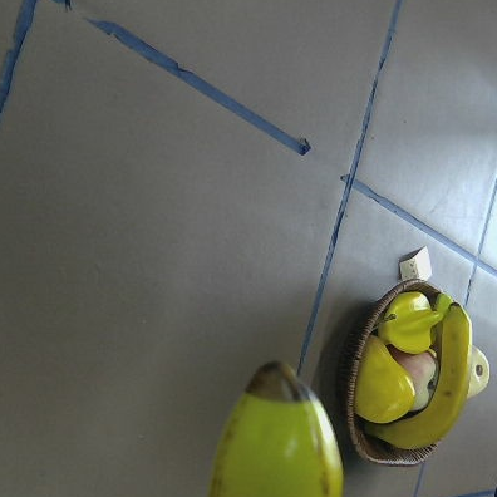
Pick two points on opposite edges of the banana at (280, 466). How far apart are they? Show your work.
Actual size ≈ 3.1 cm
Opposite edges: (215, 461), (342, 471)
Size in pixels = √((342 - 215)² + (471 - 461)²) = 127 px
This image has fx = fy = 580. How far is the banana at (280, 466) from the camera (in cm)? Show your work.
Distance from the camera = focal length · actual size / size in pixels = 580 · 3.1 / 127 = 14.2 cm
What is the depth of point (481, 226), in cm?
90.7
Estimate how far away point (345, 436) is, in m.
0.71
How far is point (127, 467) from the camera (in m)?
0.48
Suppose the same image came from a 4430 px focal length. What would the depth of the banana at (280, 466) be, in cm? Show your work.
Distance from the camera = focal length · actual size / size in pixels = 4430 · 3.1 / 127 = 108.1 cm
